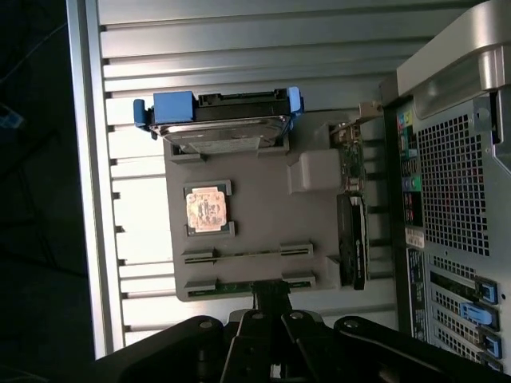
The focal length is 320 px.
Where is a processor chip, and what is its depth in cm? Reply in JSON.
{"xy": [206, 209], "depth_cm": 34.9}
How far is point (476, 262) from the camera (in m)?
0.246
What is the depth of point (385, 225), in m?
0.373
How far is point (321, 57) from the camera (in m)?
0.374
